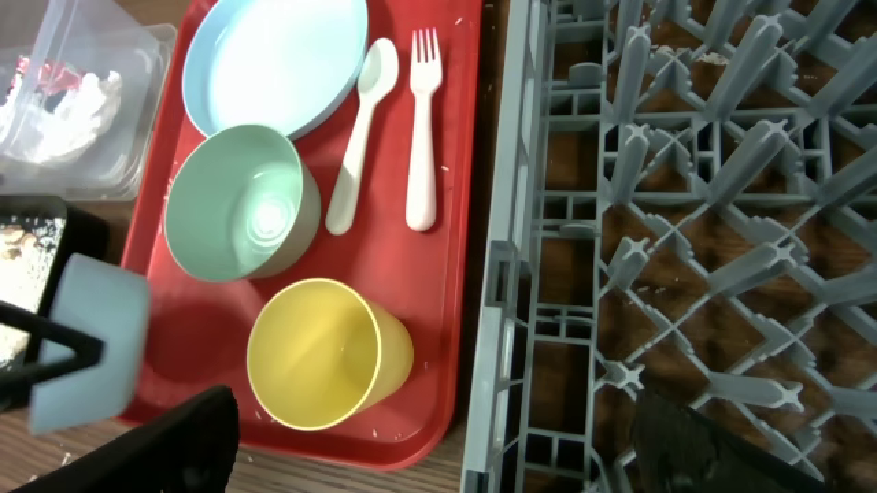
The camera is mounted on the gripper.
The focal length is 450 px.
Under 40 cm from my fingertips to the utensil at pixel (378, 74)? yes
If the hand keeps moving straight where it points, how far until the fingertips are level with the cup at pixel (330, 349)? 0.165 m.
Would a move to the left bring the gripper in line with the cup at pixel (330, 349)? yes
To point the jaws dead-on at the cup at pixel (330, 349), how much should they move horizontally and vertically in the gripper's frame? Left: 0.069 m, then down: 0.114 m.
